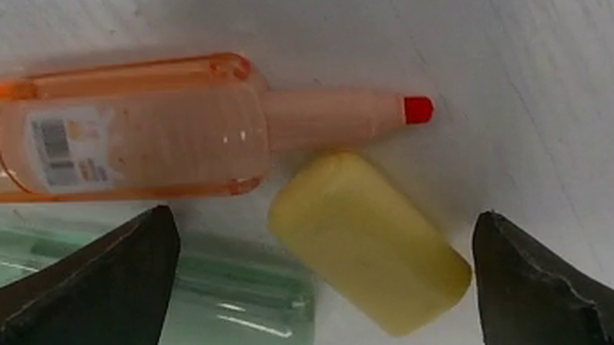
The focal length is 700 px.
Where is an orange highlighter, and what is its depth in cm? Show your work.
Pixel: (176, 127)
Endpoints: (127, 65), (135, 197)
Size in pixels = √((135 - 127)² + (197 - 65)²) = 132 px
True size ≈ 2.5 cm
Depth = focal length × true size / size in pixels = 700 × 2.5 / 132 = 13.3 cm
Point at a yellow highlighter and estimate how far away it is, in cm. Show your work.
Pixel: (339, 215)
Endpoints: (332, 285), (411, 202)
Size in pixels = √((411 - 332)² + (285 - 202)²) = 115 px
True size ≈ 2.3 cm
Depth = focal length × true size / size in pixels = 700 × 2.3 / 115 = 14.0 cm
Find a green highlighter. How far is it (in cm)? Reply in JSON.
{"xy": [238, 315], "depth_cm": 15.0}
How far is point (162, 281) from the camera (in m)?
0.138
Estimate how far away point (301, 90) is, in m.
0.135
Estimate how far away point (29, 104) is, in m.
0.125
